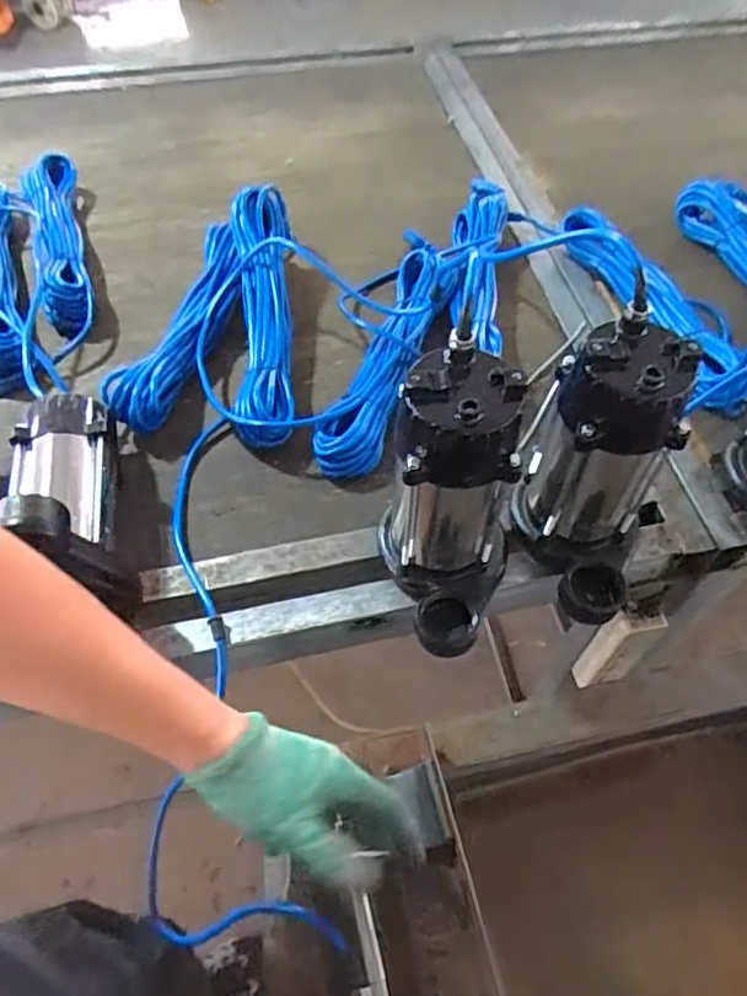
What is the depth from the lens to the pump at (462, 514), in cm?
56.7
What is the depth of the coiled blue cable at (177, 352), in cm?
80.3
